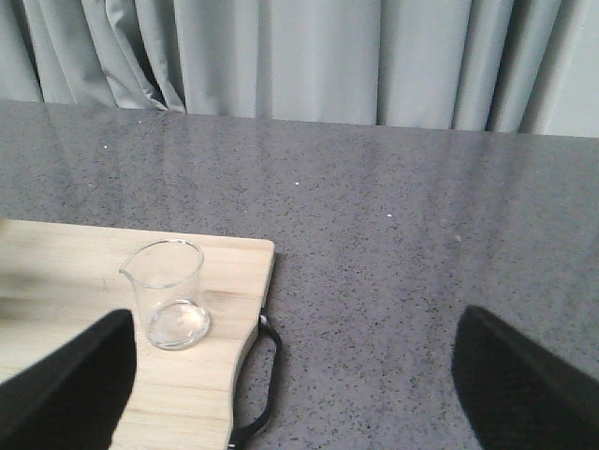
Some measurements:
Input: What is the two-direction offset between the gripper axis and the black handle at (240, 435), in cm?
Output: You'd move 3.5 centimetres left and 14.2 centimetres down.
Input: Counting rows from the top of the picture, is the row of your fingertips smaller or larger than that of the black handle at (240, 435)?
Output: The row number is smaller for the fingertips.
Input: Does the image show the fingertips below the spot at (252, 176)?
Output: Yes.
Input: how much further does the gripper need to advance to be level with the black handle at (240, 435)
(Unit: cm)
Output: About 10.7 centimetres, forward only.
